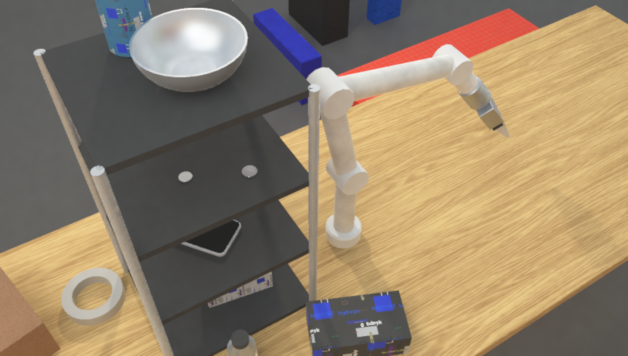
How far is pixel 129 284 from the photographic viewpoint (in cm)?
120.3

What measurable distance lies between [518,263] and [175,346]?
70.6cm

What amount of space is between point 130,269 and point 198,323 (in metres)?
0.355

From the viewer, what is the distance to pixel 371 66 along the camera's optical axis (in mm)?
2113

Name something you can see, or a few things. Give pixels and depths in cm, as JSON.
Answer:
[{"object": "box", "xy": [358, 325], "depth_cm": 107.5}, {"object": "bowl", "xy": [189, 48], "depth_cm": 81.8}]

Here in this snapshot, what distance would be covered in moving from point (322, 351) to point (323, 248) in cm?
26.4

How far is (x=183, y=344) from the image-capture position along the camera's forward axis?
1103mm

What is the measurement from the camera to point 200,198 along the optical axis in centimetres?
88.0

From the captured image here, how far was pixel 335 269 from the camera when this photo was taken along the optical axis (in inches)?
48.36

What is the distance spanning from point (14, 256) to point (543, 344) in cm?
162.1

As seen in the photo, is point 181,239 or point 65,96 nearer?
point 65,96

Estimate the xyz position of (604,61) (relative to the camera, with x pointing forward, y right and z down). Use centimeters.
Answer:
(170.3, 82.6, -33.2)

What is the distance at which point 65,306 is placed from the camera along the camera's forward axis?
3.744 feet

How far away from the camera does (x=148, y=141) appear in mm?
709

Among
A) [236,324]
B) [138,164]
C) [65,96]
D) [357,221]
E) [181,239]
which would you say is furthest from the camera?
[357,221]

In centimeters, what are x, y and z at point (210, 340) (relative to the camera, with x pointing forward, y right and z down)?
(110.8, -19.1, 30.1)

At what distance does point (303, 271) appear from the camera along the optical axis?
1.224 m

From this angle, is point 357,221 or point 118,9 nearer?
point 118,9
